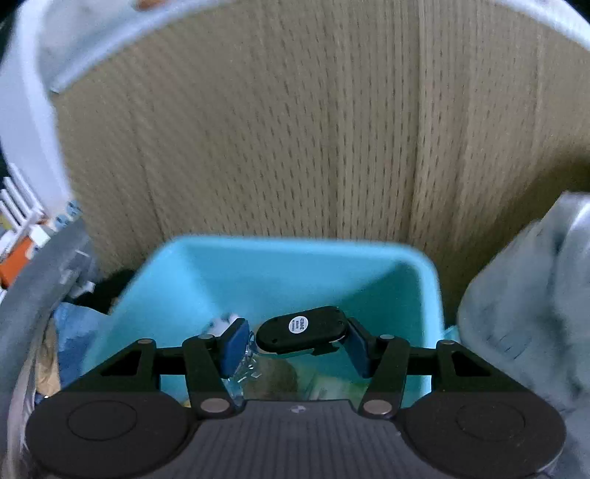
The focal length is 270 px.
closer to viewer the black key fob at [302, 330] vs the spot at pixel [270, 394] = the black key fob at [302, 330]
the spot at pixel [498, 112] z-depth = 8 inches
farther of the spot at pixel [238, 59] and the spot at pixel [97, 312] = the spot at pixel [97, 312]
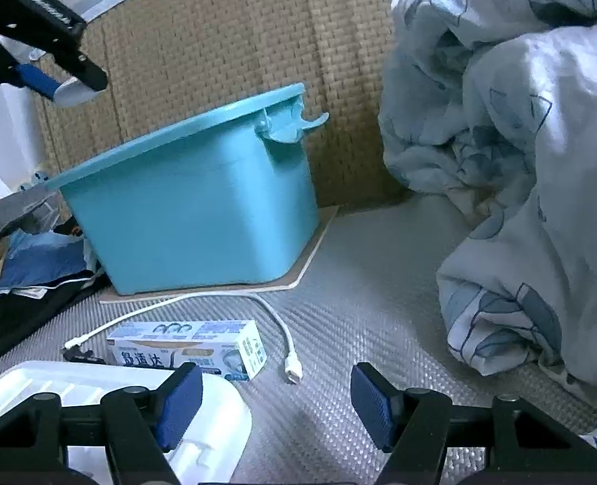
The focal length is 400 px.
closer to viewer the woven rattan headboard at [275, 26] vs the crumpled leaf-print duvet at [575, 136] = the crumpled leaf-print duvet
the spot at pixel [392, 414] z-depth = 4 inches
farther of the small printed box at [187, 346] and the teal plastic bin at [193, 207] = the teal plastic bin
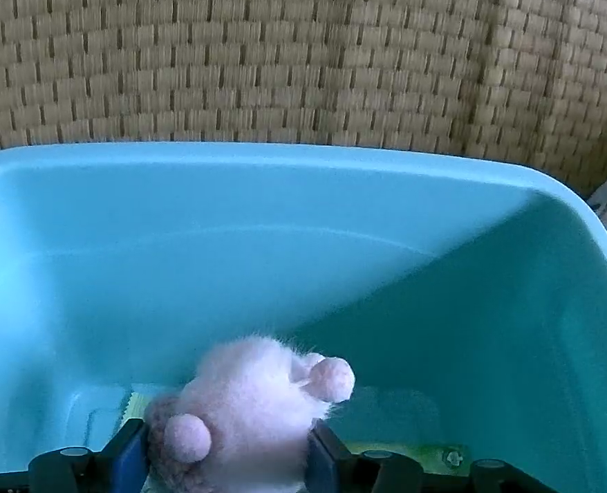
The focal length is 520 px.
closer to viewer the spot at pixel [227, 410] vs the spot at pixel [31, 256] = the spot at pixel [227, 410]
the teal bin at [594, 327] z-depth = 7 inches
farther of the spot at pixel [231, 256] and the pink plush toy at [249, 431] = the spot at pixel [231, 256]
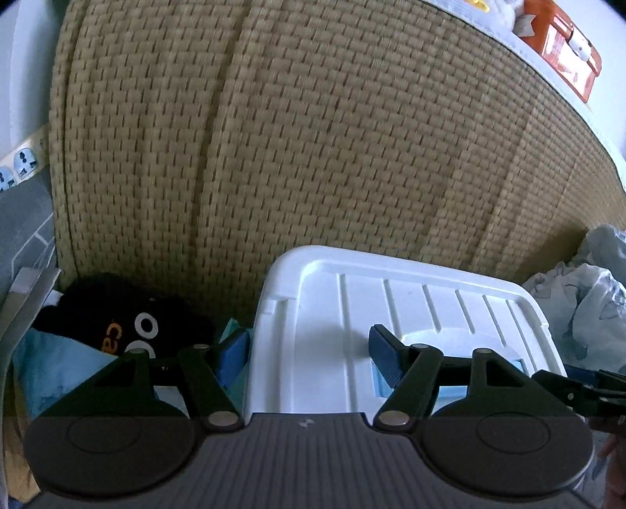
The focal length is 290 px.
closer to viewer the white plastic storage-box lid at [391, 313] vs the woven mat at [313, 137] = the white plastic storage-box lid
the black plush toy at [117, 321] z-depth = 9 inches
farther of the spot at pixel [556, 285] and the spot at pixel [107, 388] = the spot at pixel [556, 285]
